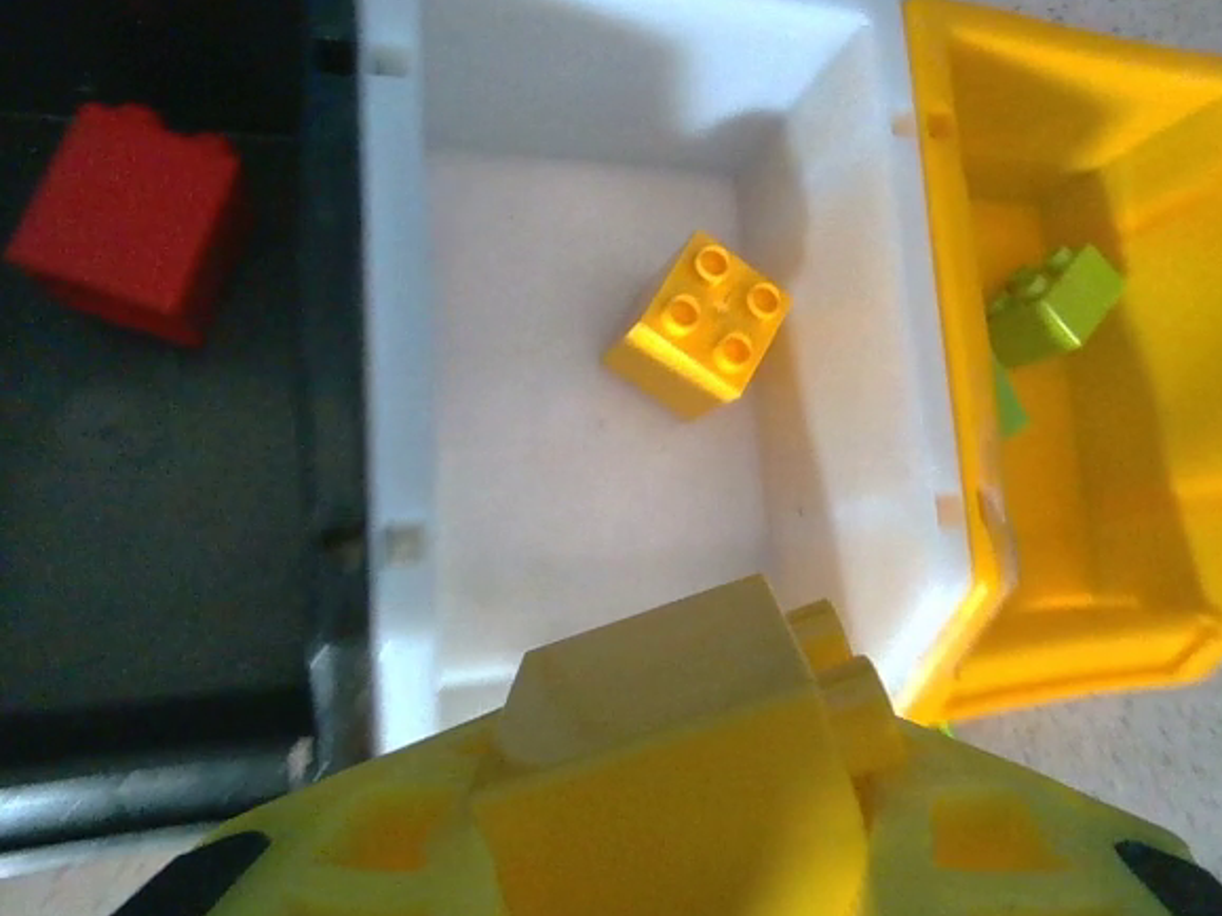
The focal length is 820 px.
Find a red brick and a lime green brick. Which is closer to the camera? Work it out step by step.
Red brick: pixel (127, 216), depth ≈ 17.3 cm
Lime green brick: pixel (1054, 298), depth ≈ 25.3 cm
Comparison: 17.3 < 25.3
Answer: red brick
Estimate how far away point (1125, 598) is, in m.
0.266
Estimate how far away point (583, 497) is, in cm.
22.8
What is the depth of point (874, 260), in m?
0.190
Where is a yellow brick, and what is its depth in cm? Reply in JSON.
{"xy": [697, 746], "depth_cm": 6.4}
